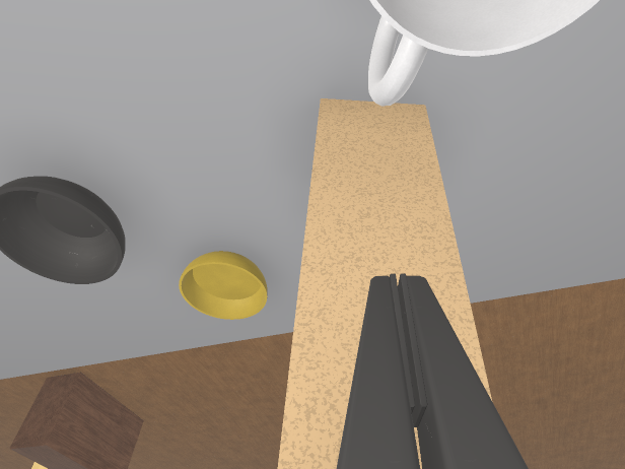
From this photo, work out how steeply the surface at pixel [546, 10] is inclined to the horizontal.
approx. 90°
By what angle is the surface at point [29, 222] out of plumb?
approx. 47°
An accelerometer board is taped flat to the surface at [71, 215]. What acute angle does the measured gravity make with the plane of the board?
approx. 90°
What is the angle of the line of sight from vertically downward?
approx. 43°
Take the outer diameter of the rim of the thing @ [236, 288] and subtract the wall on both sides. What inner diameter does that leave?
approx. 6.4 cm
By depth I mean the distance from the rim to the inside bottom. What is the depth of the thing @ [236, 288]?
approx. 1.6 cm
